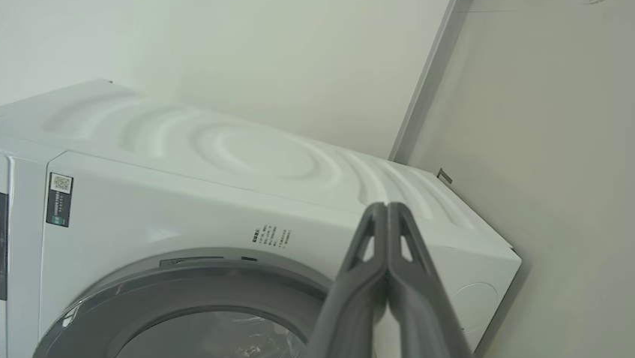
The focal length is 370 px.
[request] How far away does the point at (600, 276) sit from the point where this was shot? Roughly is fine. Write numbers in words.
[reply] Four hundred fifty-eight millimetres.
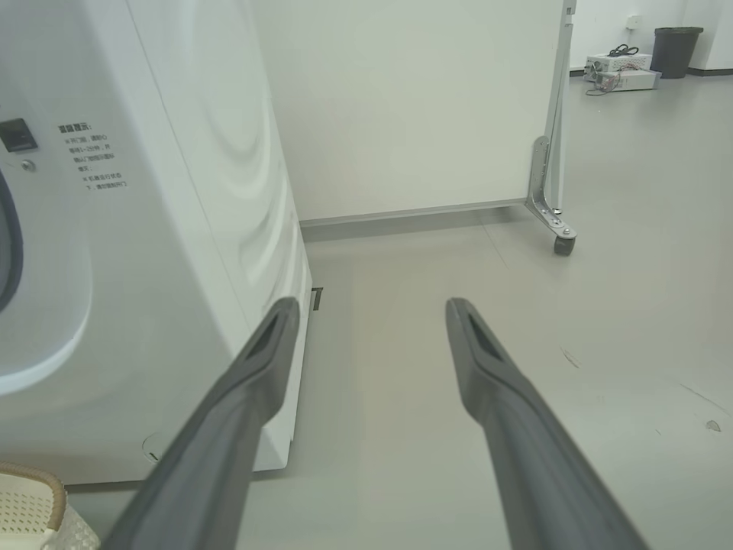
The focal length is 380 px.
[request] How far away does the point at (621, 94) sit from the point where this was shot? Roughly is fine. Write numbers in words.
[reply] Two thousand four hundred thirty-four millimetres.
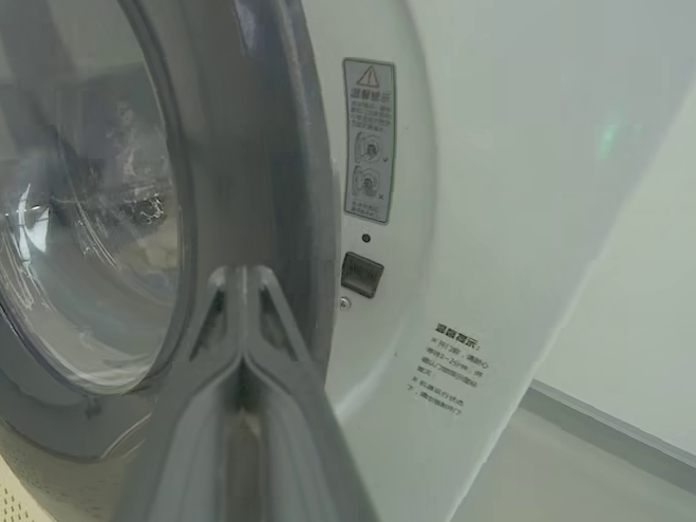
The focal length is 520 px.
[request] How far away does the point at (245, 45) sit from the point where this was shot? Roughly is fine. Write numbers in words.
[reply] One hundred forty-seven millimetres.
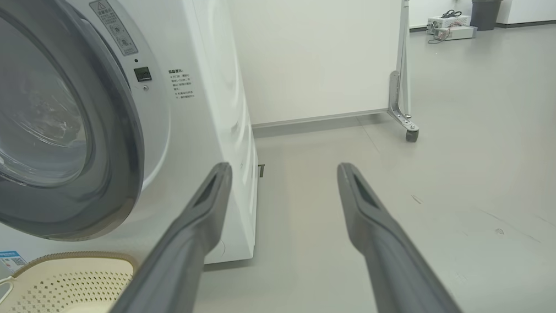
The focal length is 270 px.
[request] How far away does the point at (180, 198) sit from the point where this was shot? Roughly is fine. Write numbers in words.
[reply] Five hundred thirty-one millimetres.
